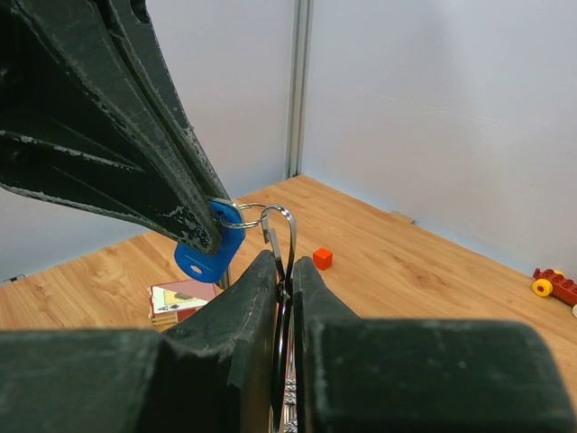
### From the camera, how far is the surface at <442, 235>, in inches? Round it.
31 inches

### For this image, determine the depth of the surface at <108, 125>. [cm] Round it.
12 centimetres

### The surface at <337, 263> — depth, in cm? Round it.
67 centimetres

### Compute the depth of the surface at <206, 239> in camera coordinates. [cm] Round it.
14 centimetres

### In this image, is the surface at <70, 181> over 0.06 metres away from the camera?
Yes

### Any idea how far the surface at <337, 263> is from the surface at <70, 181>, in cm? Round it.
57 centimetres

